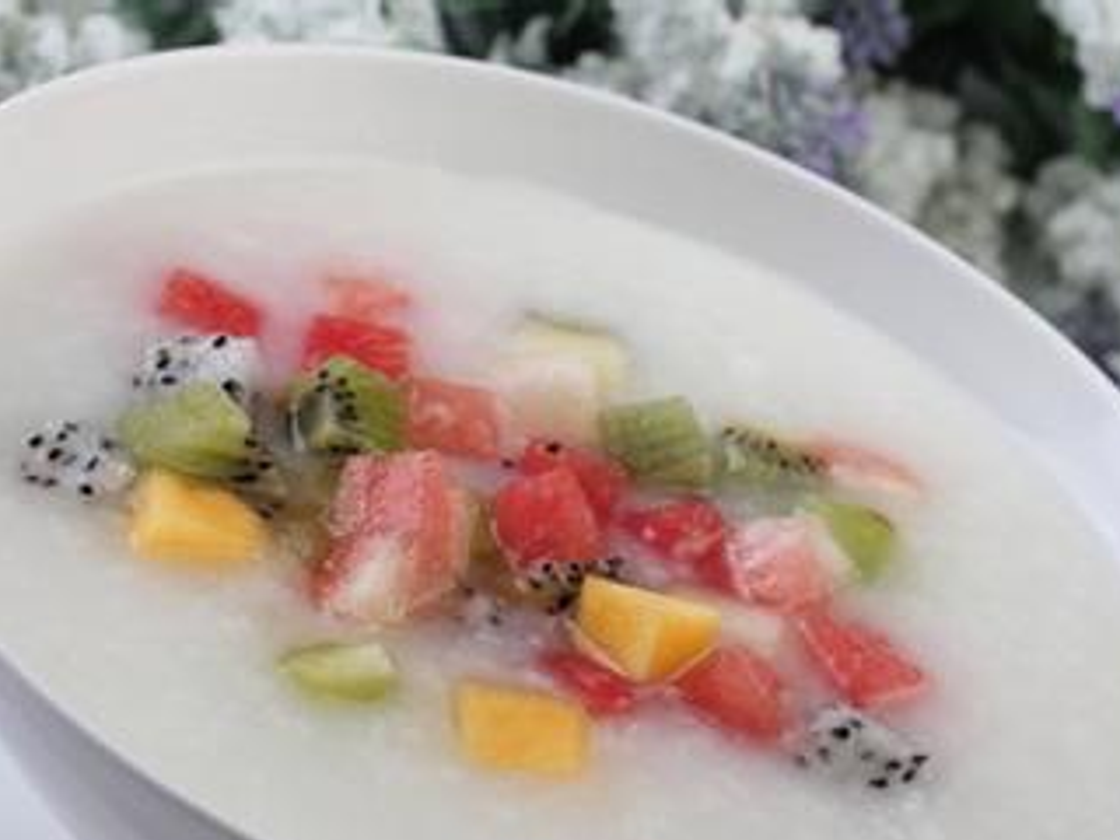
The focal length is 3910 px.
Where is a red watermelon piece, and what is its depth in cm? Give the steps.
Location: (393, 537)
Edge pixels: (358, 617), (428, 453)
Size in pixels = sqrt((428 - 358)^2 + (617 - 453)^2) = 178 px
Physical size ≈ 2.2 cm
Distance = focal length * physical size / size in pixels = 3910 * 2.2 / 178 = 48.3 cm
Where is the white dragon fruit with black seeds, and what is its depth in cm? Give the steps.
Location: (859, 750)
Edge pixels: (803, 736), (922, 768)
Size in pixels = sqrt((922 - 803)^2 + (768 - 736)^2) = 123 px
Physical size ≈ 1.5 cm
Distance = focal length * physical size / size in pixels = 3910 * 1.5 / 123 = 47.7 cm
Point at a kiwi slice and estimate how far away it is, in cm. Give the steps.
Location: (190, 432)
Edge pixels: (117, 428), (253, 442)
Size in pixels = sqrt((253 - 117)^2 + (442 - 428)^2) = 137 px
Physical size ≈ 1.7 cm
Distance = focal length * physical size / size in pixels = 3910 * 1.7 / 137 = 48.5 cm
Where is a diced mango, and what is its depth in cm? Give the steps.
Location: (642, 628)
Edge pixels: (579, 614), (712, 642)
Size in pixels = sqrt((712 - 579)^2 + (642 - 614)^2) = 136 px
Physical size ≈ 1.7 cm
Distance = focal length * physical size / size in pixels = 3910 * 1.7 / 136 = 48.9 cm
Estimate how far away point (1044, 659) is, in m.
0.50
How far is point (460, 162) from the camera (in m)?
0.57
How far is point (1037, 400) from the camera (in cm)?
54.0
